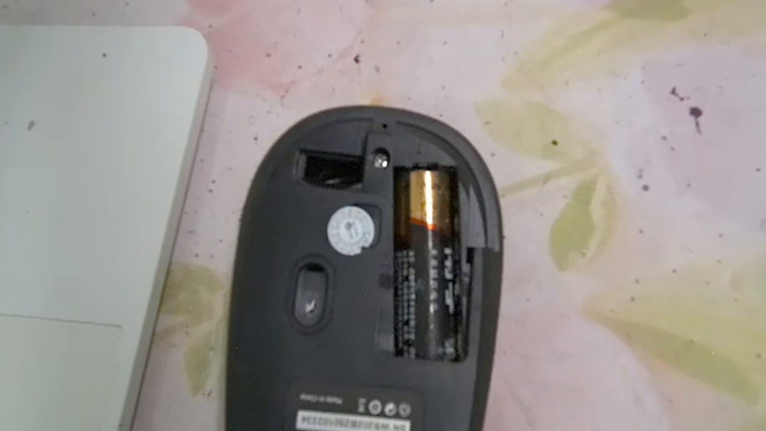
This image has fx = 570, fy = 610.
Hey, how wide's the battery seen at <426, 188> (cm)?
About 1.4 centimeters, judging by the image.

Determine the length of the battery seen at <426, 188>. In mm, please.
Around 40 millimeters long.

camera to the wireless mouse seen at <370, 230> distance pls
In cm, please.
Roughly 12.3 centimeters from the viewpoint.

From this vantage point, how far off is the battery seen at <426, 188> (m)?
Its depth is about 0.129 meters.

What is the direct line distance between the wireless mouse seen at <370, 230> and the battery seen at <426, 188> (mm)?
Just about 16 millimeters.

